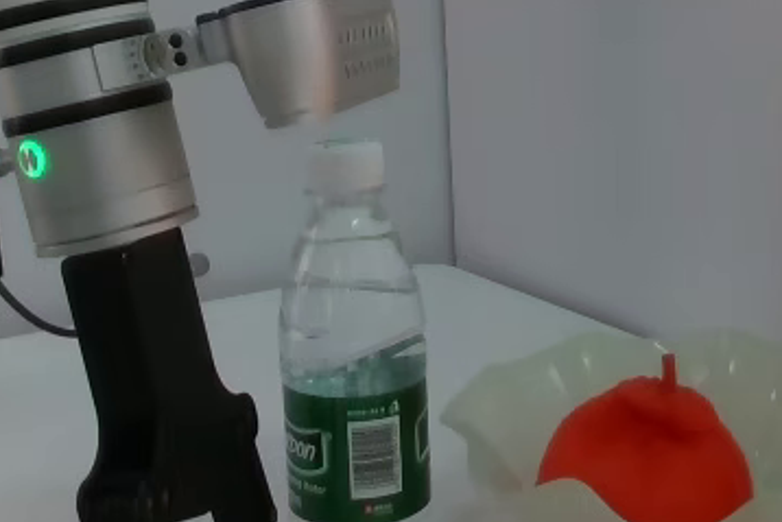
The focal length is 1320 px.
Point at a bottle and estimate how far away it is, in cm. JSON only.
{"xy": [350, 309], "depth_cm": 52.7}
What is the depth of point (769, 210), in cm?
74.5
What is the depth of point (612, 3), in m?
0.863
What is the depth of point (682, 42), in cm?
80.0
